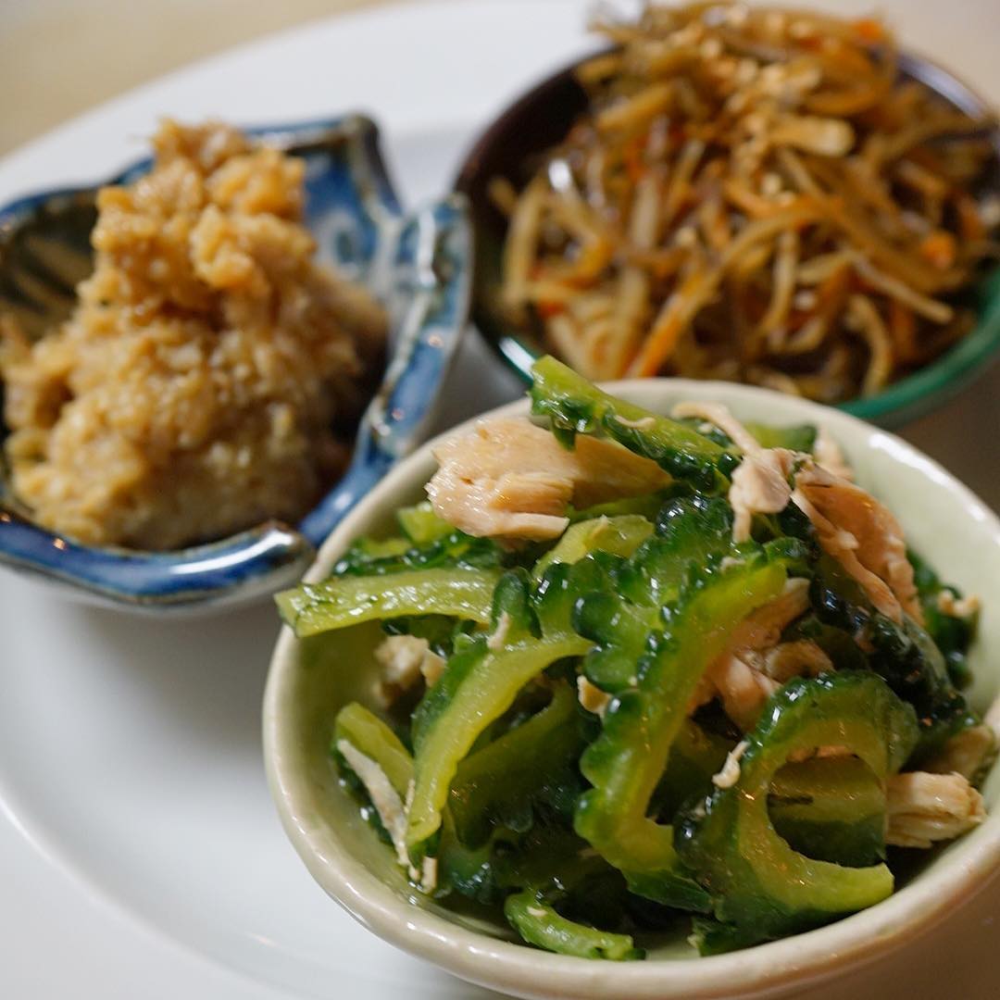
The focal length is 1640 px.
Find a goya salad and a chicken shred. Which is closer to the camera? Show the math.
Goya salad: pixel (652, 678), depth ≈ 18.0 cm
Chicken shred: pixel (529, 479), depth ≈ 20.1 cm
Comparison: 18.0 < 20.1
Answer: goya salad
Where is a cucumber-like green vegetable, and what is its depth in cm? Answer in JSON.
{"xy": [661, 725], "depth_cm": 18.1}
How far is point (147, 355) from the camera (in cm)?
26.8
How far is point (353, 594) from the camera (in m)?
0.21
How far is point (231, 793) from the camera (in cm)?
25.7
